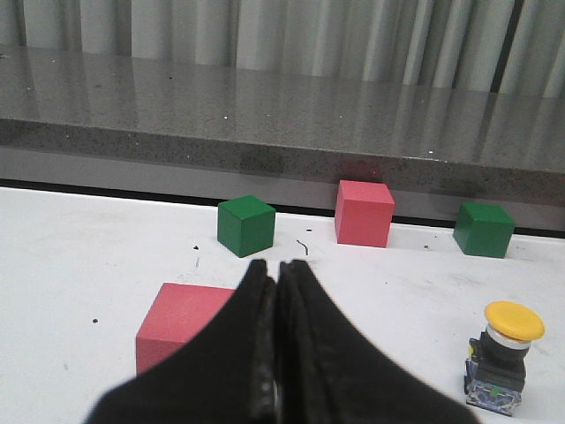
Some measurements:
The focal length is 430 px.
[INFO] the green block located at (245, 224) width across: 64 mm
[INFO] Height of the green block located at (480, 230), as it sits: 49 mm
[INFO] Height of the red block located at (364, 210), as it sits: 60 mm
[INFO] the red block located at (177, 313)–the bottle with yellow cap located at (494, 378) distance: 230 mm
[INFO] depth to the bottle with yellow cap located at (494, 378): 312 mm
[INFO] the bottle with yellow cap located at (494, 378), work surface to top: 76 mm
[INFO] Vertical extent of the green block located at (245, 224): 50 mm
